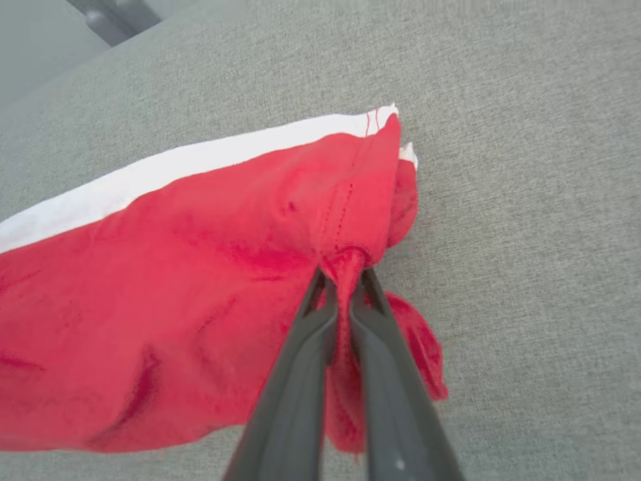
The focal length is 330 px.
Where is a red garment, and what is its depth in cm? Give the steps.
Position in the image: (106, 313)
Edges: (162, 153), (162, 446)
Size in pixels = 446 - 153 = 293 px
Actual size ≈ 16.4 cm
Distance = focal length · actual size / size in pixels = 330 · 16.4 / 293 = 18.5 cm
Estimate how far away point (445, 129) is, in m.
0.169
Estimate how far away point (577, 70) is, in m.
0.160
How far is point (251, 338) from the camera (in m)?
0.147
